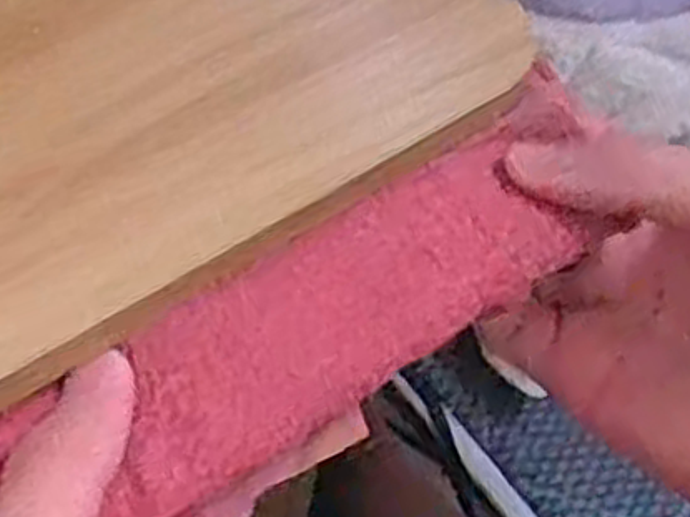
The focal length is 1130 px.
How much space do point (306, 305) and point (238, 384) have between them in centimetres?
2.6

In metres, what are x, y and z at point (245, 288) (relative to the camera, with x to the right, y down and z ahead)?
(-0.025, 0.007, 0.281)

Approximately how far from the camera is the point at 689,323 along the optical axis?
0.322m

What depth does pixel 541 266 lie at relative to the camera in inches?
12.03

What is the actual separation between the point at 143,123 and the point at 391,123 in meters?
0.067

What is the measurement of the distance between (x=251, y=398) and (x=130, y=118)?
0.085m

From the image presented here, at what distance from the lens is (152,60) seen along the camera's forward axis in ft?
1.026

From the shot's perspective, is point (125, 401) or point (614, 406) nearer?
point (125, 401)

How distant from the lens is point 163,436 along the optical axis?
0.271m

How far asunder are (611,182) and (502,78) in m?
0.041

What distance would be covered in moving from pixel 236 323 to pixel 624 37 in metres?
0.360

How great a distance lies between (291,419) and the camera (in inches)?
10.96

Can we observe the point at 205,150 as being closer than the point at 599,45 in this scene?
Yes

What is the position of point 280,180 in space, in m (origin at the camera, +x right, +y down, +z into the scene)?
(-0.017, -0.020, 0.291)

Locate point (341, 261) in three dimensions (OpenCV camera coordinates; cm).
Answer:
(-0.1, 0.1, 28.6)

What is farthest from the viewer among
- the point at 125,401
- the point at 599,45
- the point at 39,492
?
the point at 599,45

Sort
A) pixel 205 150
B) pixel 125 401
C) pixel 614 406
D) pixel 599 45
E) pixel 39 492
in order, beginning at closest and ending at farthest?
pixel 39 492, pixel 125 401, pixel 205 150, pixel 614 406, pixel 599 45

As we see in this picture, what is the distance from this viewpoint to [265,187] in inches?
11.42

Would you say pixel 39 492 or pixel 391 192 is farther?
pixel 391 192

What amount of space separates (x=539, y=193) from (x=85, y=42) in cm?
13.4

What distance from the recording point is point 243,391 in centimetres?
27.6

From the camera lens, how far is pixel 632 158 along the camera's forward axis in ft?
1.004

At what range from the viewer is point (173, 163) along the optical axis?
0.972 feet
